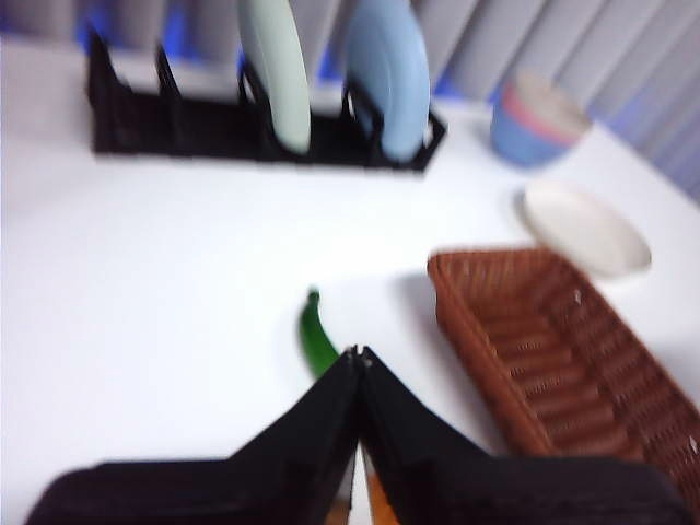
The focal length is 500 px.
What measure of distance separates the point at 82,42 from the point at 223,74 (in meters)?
0.170

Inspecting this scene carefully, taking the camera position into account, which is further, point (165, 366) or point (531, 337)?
point (531, 337)

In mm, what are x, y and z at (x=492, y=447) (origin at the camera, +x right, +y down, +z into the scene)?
(109, 150, 406)

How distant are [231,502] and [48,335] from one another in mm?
356

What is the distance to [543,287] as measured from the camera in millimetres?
531

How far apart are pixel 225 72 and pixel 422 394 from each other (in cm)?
52.1

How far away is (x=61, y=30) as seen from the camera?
580mm

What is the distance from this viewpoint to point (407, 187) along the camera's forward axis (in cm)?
65.0

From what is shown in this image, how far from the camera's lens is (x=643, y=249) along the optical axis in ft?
2.357

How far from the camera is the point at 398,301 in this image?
49.1 centimetres

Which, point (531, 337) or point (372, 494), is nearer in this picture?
point (372, 494)

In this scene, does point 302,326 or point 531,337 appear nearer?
point 302,326

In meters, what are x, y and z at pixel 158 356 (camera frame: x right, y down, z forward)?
(-0.146, 0.068, 0.364)

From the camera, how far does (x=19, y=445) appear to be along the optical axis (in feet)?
0.961

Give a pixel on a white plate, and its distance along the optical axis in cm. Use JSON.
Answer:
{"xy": [585, 224], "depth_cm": 75.2}

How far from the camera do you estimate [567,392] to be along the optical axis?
0.457m

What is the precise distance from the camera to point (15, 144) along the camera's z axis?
0.452 meters

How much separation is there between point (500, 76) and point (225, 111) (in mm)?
619
